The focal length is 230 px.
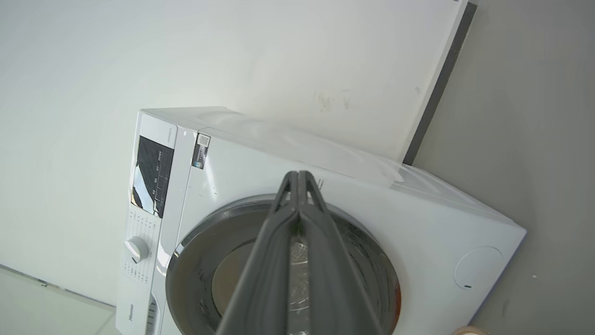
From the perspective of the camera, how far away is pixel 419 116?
3.171 ft

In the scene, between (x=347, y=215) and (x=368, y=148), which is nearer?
(x=347, y=215)

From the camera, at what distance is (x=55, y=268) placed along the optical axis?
3.860 ft

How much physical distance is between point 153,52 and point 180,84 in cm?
15.7

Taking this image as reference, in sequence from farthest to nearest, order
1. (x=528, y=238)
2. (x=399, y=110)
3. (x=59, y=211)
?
(x=59, y=211), (x=399, y=110), (x=528, y=238)

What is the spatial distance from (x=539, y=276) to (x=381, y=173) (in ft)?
1.245

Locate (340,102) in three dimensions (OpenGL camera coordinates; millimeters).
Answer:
(192, 267, -969)

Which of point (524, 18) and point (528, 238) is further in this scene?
point (524, 18)

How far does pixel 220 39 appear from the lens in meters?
0.913

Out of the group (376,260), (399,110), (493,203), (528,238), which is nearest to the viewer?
(376,260)

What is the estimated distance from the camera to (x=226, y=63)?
93.6 cm

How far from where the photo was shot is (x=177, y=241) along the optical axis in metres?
0.491

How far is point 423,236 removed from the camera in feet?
1.520

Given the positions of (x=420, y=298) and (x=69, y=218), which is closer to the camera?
(x=420, y=298)

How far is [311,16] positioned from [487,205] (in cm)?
87.5

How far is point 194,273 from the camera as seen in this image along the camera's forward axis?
47.2 cm

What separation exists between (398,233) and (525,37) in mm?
692

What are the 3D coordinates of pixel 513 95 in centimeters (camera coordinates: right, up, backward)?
(61.4, 19.8, -61.6)

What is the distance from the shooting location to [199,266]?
0.467 metres

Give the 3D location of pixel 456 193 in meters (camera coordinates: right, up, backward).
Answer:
(0.450, -0.077, -0.627)

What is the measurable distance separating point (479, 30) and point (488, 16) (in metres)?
0.050

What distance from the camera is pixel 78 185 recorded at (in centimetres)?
105.9

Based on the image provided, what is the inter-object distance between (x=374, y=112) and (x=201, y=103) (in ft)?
2.419
